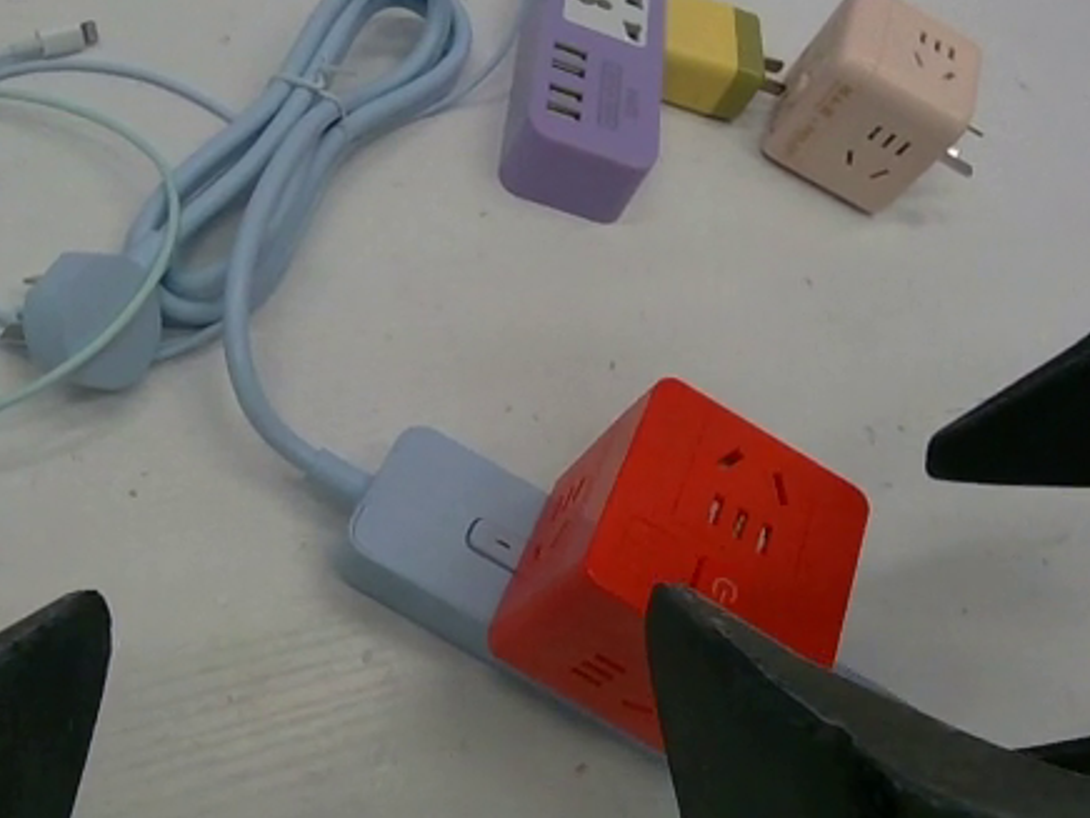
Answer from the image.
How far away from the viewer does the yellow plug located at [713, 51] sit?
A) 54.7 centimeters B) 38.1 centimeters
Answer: B
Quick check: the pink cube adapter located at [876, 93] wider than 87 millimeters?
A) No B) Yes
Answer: A
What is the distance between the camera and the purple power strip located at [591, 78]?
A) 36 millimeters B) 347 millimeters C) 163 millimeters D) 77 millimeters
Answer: B
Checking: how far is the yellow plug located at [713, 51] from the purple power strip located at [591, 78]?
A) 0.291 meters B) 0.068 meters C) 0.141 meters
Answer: B
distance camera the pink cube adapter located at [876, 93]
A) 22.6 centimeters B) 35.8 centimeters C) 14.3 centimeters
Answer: B
